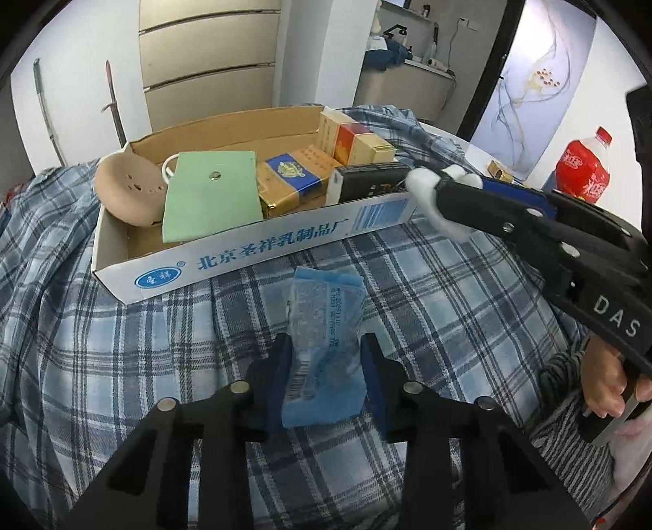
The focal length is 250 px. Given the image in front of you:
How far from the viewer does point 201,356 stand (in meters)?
0.122

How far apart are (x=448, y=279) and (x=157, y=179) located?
25.5 centimetres

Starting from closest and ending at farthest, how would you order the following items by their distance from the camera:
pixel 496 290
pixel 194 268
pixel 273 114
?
pixel 194 268
pixel 496 290
pixel 273 114

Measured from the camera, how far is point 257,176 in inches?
7.36

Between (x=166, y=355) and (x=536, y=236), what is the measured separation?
0.187 meters

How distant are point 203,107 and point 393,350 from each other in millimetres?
1048

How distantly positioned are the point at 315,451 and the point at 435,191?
145 mm

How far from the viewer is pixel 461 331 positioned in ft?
0.523

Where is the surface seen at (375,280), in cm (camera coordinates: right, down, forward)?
(3.4, 0.4, 17.3)

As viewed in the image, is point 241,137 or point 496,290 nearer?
point 496,290

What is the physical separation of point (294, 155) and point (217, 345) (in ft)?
0.572

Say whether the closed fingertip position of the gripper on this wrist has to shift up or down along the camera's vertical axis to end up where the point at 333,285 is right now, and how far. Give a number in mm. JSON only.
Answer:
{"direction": "up", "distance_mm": 30}

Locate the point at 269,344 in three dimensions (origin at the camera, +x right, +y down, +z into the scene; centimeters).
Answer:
(-3.2, 3.9, 13.6)

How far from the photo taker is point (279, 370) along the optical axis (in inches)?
3.52

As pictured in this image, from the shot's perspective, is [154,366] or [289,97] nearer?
[154,366]

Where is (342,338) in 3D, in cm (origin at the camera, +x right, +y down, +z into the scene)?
(0.7, 2.9, 11.1)

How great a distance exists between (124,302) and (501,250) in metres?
0.334

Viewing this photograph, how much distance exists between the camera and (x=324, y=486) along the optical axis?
0.306 feet

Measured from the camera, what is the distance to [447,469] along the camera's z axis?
0.139ft

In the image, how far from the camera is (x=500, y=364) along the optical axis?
14.7 centimetres

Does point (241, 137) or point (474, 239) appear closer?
point (474, 239)

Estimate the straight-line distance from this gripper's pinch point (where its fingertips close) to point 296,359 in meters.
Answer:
0.027

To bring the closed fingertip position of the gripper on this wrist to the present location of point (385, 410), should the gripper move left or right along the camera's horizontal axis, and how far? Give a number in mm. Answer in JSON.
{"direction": "right", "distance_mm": 19}

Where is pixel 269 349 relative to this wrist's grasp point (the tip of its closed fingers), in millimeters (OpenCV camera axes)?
(-32, 7, 4)

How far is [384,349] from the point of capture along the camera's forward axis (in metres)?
0.144

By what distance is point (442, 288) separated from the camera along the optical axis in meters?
0.179

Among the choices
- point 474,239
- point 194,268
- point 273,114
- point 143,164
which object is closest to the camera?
point 194,268
